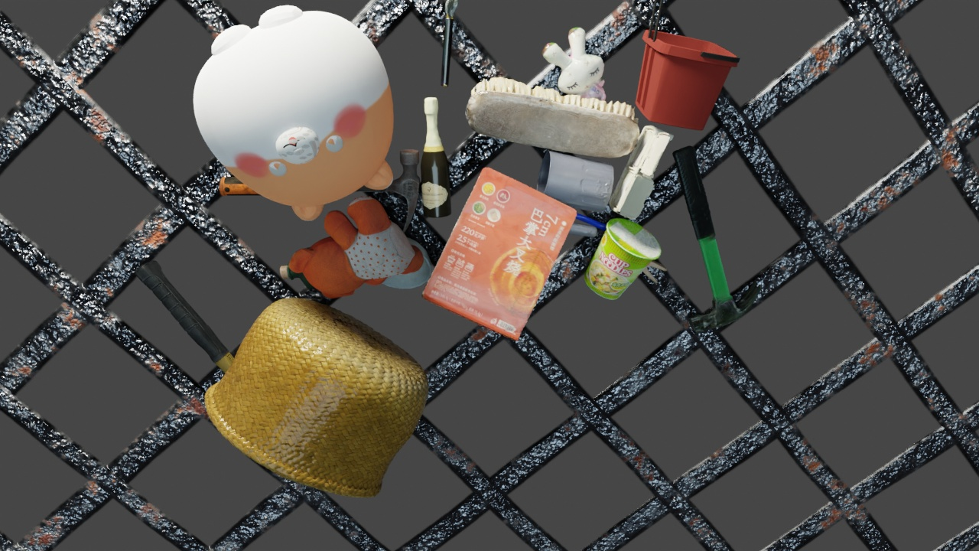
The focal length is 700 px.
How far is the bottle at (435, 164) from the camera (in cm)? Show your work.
Opposite edges: (432, 97), (436, 217)
Physical span: about 19.0 cm
Apparent span = sqrt((436 - 432)^2 + (217 - 97)^2) = 120 px
Depth = focal length * physical span / apparent span = 700 * 19.0 / 120 = 110.8 cm
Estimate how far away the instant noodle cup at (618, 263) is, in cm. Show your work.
Opposite edges: (644, 228), (587, 285)
Physical span: about 13.2 cm
Apparent span = sqrt((644 - 587)^2 + (285 - 228)^2) = 81 px
Depth = focal length * physical span / apparent span = 700 * 13.2 / 81 = 114.1 cm
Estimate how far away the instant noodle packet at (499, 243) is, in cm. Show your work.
Opposite edges: (531, 187), (468, 319)
Physical span: about 22.5 cm
Apparent span = sqrt((531 - 468)^2 + (319 - 187)^2) = 146 px
Depth = focal length * physical span / apparent span = 700 * 22.5 / 146 = 107.9 cm
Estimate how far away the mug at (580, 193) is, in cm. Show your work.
Opposite edges: (587, 159), (571, 233)
Physical span: about 12.0 cm
Apparent span = sqrt((587 - 571)^2 + (233 - 159)^2) = 76 px
Depth = focal length * physical span / apparent span = 700 * 12.0 / 76 = 110.5 cm
